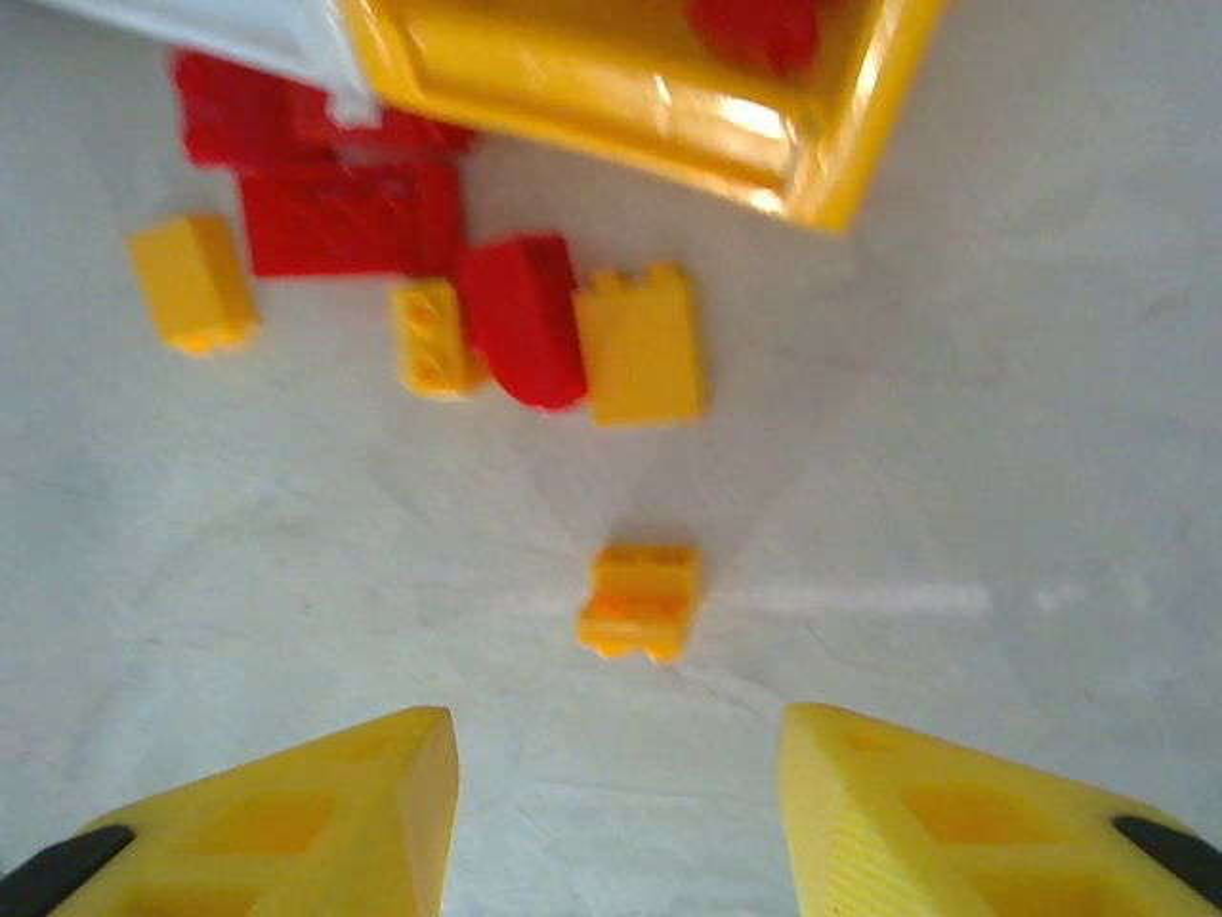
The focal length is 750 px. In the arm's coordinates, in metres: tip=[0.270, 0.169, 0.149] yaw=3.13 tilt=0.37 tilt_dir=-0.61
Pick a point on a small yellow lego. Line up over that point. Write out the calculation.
Small yellow lego: pixel (640, 598)
Spot straight below the gripper: (753, 464)
Error right in the picture ≈ -0.030 m
Error up in the picture ≈ -0.040 m
Picture right, in the arm's axes = (cos(yaw), sin(yaw)) = (cos(3.13), sin(3.13)) = (-1.000, 0.012)
Picture up, in the arm's axes = (-sin(yaw), cos(yaw)) = (-0.012, -1.000)
Move = error right × picture right + error up × picture up = -0.030 × (-1.000, 0.012) + (-0.040) × (-0.012, -1.000) = (0.030, 0.040) m
New position = tip + move = (0.270, 0.169) + (0.030, 0.040) = (0.300, 0.209) m
Length of the move = √(0.030² + 0.040²) = 0.050 m
Lined up before moving (within 0.02 m)? 0.050 ≥ 0.02, so no
